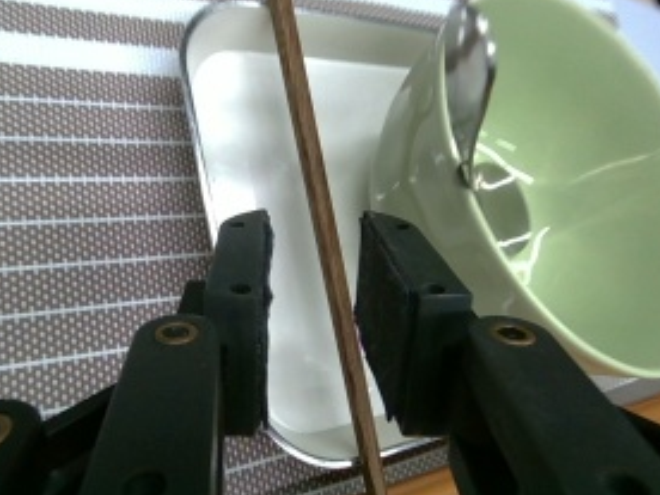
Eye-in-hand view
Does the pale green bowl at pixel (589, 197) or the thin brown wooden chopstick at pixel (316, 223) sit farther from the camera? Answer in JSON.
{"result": "pale green bowl"}

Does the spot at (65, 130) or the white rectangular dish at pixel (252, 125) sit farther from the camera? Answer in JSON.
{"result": "white rectangular dish at pixel (252, 125)"}

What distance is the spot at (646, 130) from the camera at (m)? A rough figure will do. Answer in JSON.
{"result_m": 0.20}

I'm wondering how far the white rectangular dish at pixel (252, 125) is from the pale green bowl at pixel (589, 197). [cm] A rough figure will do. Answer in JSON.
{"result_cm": 13}

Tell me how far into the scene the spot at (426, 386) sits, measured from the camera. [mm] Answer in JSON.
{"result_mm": 72}

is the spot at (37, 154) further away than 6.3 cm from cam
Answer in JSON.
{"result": true}

